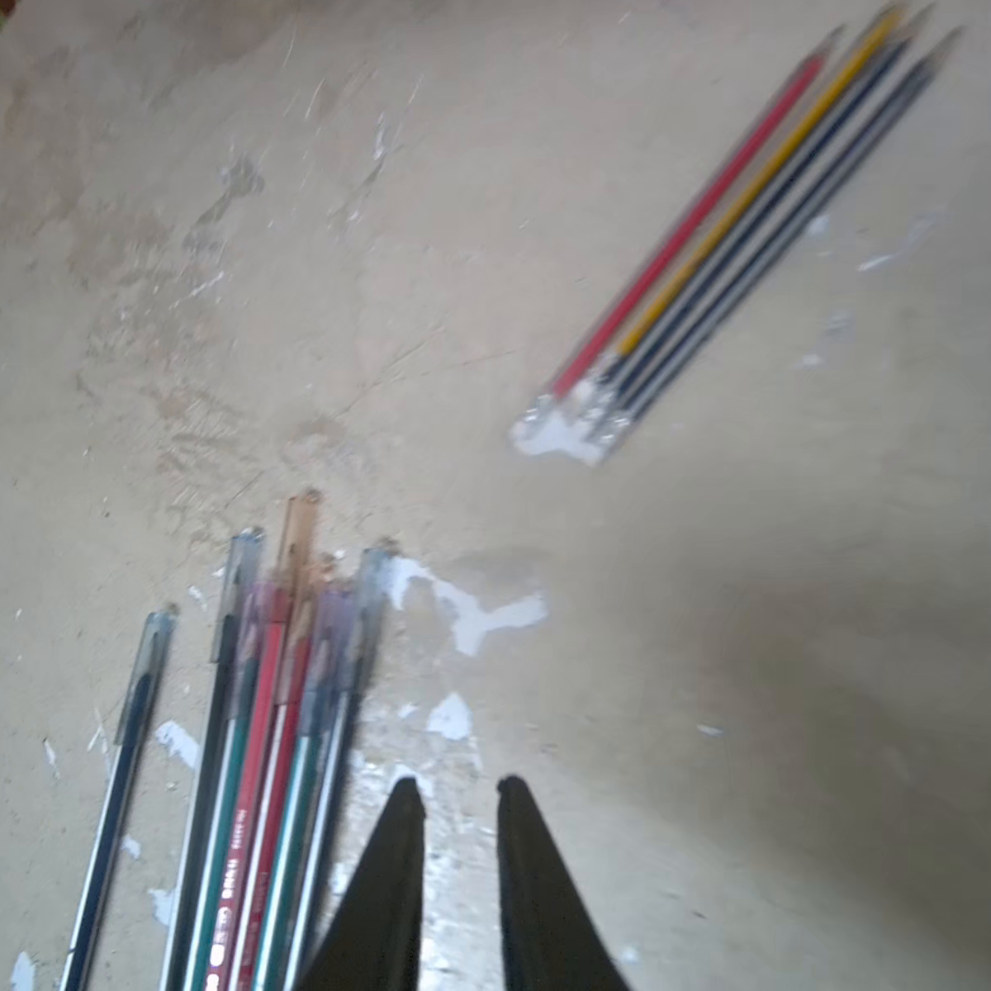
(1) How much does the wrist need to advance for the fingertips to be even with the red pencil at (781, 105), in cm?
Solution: 18.0cm
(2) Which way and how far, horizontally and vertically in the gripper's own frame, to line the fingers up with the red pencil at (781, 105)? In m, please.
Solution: 0.118m to the right, 0.116m up
